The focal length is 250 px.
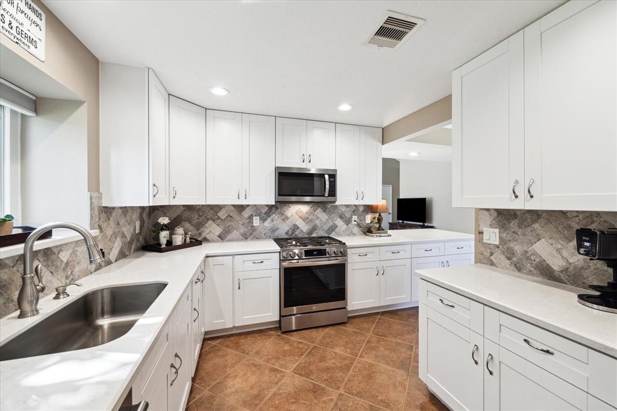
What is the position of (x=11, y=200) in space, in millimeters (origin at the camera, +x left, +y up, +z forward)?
(1673, 27, 1435)

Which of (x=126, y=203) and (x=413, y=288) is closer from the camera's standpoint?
(x=126, y=203)

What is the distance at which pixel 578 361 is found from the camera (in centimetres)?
100

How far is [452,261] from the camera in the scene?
11.2 ft

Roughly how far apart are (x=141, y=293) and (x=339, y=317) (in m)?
2.05

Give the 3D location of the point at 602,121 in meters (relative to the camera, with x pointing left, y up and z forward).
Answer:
(-1.33, 0.38, 1.15)

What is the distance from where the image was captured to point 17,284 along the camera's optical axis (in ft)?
3.88

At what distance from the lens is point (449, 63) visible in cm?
188

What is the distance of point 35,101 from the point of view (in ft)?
5.05

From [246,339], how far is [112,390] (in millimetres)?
2094

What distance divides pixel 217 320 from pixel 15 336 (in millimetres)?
1733

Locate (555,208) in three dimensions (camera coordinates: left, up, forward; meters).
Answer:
(-1.29, -0.02, 1.33)

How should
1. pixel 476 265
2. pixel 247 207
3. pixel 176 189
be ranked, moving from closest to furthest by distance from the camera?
1. pixel 476 265
2. pixel 176 189
3. pixel 247 207

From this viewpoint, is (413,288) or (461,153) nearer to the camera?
(461,153)

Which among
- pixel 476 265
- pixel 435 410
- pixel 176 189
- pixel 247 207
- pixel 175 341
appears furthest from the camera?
pixel 247 207

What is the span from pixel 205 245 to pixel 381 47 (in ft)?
8.31

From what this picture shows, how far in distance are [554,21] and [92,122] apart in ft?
9.20

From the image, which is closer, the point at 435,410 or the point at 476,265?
the point at 435,410

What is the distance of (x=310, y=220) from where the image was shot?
11.4 feet

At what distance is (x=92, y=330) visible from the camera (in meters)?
1.38

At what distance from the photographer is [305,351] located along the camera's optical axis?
7.83 ft

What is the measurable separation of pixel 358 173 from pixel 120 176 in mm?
2598

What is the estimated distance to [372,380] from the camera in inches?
78.9
